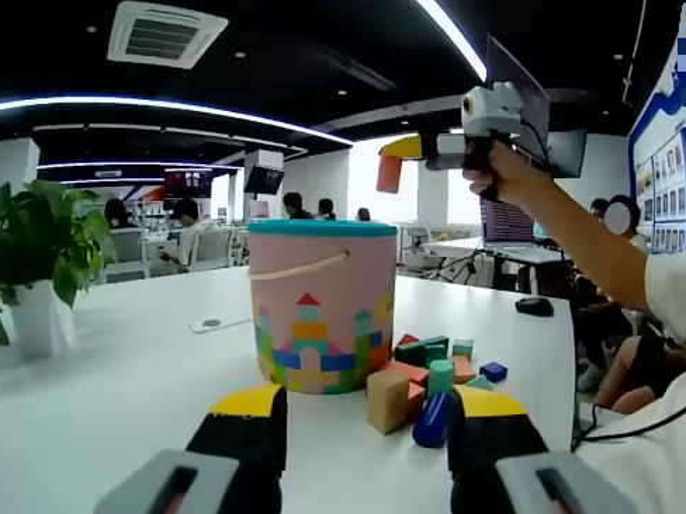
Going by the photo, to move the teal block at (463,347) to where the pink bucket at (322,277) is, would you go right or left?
left
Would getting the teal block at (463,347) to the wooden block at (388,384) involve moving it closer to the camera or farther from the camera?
closer
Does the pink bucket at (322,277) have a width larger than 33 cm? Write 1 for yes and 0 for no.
0
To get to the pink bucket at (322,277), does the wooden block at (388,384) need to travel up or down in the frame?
up
